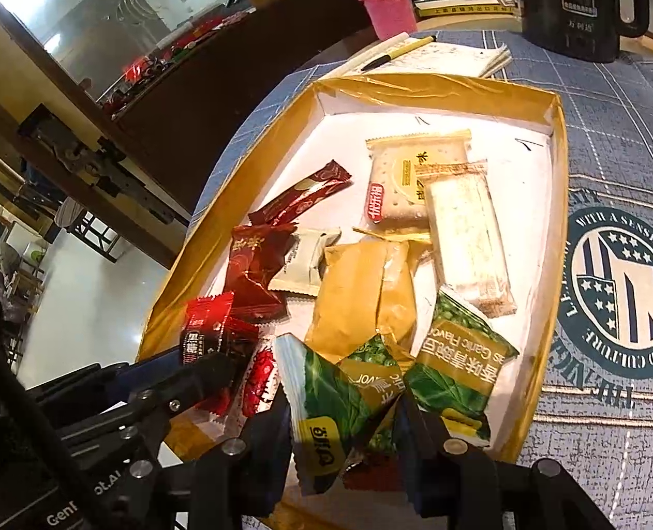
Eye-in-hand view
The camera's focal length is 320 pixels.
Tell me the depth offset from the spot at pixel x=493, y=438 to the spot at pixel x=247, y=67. 0.930 metres
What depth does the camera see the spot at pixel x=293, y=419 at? 0.090 metres
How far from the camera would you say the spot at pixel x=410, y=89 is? 0.245 metres
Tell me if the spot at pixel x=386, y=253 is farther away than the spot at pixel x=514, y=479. yes
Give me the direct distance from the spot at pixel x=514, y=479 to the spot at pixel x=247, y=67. 1.348 metres
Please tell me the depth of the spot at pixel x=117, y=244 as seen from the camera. 2.102 metres
